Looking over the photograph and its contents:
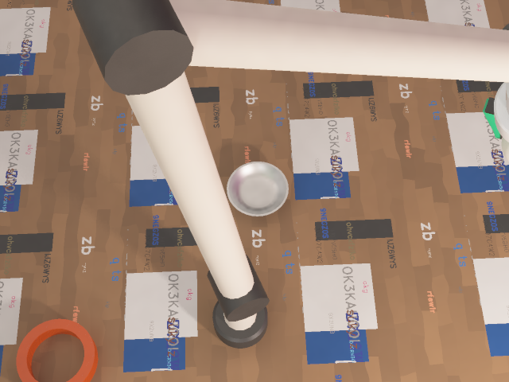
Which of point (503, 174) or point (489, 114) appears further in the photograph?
point (503, 174)

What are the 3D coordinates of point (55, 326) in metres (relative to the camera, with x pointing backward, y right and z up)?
(-1.043, -0.268, -0.182)

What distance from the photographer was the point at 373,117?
4.004ft

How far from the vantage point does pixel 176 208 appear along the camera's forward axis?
1.149 m

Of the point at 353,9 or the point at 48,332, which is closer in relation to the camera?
the point at 48,332

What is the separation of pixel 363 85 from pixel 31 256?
0.577 meters

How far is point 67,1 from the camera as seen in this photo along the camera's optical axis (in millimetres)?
1334

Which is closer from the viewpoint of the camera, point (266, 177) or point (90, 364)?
point (90, 364)

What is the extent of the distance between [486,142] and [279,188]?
331mm

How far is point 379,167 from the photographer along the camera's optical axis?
3.868 feet

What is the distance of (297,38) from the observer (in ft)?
1.697

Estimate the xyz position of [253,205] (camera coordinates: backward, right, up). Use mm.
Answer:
(-1146, -2, -22)

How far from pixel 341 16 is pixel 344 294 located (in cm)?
60.6

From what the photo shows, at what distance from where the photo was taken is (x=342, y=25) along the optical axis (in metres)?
0.540

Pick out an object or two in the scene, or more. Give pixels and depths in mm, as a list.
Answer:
- bowl (257, 189): 1159 mm

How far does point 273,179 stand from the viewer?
1.163 metres

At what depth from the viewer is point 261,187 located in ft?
3.807

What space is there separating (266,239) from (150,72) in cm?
67.6
